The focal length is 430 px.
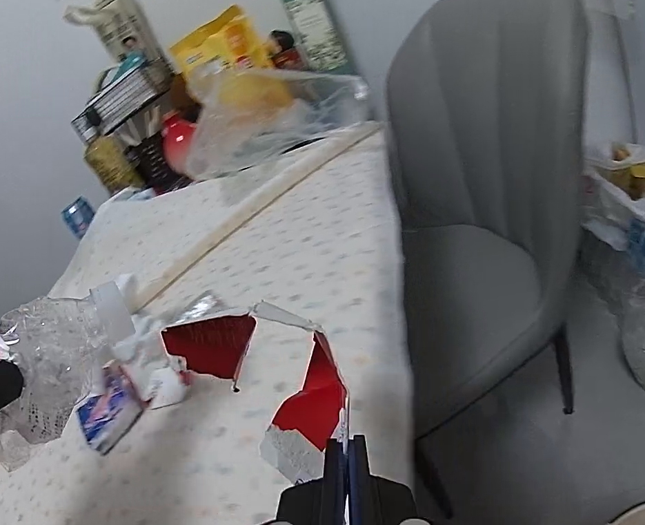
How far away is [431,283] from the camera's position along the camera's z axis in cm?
74.0

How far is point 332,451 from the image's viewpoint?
0.10 m

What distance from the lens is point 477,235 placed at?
798 millimetres

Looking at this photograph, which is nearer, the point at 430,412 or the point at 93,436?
the point at 93,436

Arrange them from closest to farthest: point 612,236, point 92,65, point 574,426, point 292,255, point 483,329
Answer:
point 292,255 < point 483,329 < point 574,426 < point 612,236 < point 92,65

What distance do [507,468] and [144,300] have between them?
0.82m

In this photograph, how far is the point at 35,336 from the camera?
168 millimetres

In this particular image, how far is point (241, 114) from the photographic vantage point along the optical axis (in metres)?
0.52

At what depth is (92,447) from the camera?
0.27m

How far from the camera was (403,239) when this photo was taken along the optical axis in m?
0.89

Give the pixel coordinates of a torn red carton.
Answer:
[305, 397]

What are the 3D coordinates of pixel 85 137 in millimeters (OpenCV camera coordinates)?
(-561, -322, 878)

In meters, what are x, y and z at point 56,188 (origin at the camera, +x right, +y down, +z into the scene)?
(-0.884, -0.287, 1.210)

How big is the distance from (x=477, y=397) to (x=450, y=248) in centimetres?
32.7

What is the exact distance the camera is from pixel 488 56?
636mm

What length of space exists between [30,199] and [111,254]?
0.96 metres

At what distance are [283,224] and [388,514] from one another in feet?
1.27

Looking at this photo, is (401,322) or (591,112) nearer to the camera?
(401,322)
